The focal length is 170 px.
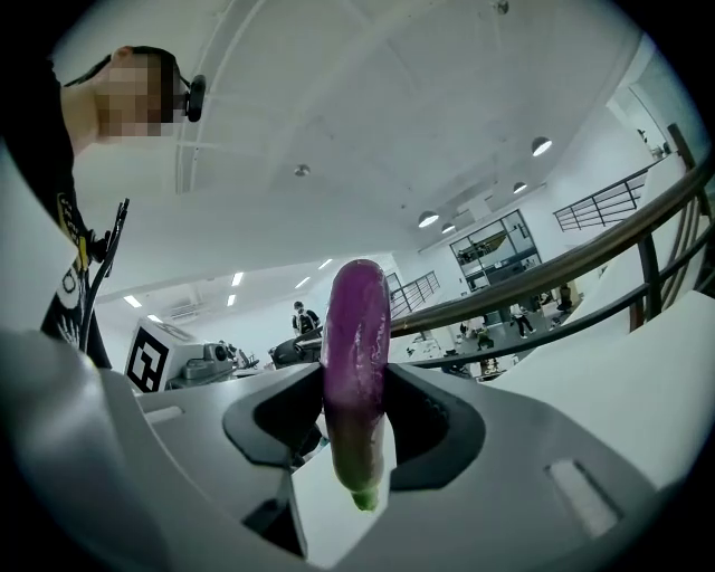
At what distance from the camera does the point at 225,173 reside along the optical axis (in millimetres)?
1818

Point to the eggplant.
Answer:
(359, 358)

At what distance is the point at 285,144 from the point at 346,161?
1153 millimetres

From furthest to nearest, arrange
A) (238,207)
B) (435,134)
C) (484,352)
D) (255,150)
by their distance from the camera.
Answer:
(435,134), (238,207), (255,150), (484,352)

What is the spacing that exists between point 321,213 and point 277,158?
1395mm

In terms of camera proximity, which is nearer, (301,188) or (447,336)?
(301,188)

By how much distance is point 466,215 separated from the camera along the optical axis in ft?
18.42

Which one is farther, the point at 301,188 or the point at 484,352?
the point at 301,188

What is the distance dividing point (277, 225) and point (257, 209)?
0.43 metres

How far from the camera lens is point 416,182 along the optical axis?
153.18 inches

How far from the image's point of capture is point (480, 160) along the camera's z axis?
11.720 feet

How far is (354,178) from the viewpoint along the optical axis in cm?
310.4

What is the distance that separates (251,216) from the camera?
2.40 metres

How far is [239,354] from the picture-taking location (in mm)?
5813

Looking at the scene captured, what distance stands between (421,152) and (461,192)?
3102mm

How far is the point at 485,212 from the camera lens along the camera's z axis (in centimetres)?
482.1

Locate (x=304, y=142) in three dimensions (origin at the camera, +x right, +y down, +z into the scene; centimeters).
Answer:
(-77.8, -209.0, 201.9)

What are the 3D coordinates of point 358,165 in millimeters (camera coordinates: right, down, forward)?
(24, -2244, 2854)
